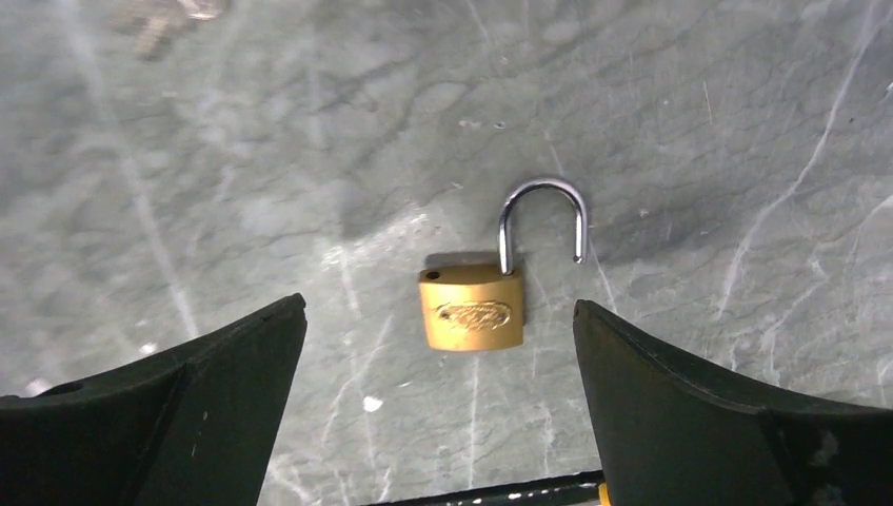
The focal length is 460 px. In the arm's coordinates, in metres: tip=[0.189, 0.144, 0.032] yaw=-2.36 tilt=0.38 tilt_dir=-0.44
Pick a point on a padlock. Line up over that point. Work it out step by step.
Padlock: at (473, 294)
Going straight down, the gripper lands at: (443, 285)
Gap right in the image ≈ 0.010 m
Gap up in the image ≈ -0.003 m
Image right, in the arm's axes = (cos(yaw), sin(yaw)) = (cos(-2.36), sin(-2.36)) = (-0.710, -0.704)
Image up, in the arm's axes = (-sin(yaw), cos(yaw)) = (0.704, -0.710)
Move = gap right × image right + gap up × image up = 0.010 × (-0.710, -0.704) + (-0.003) × (0.704, -0.710) = (-0.009, -0.005) m
Target = tip + move = (0.189, 0.144) + (-0.009, -0.005) = (0.180, 0.139) m
Length of the move = √((-0.009)² + (-0.005)²) = 0.010 m
Already lined up (within 0.02 m)? 0.010 < 0.02, so yes
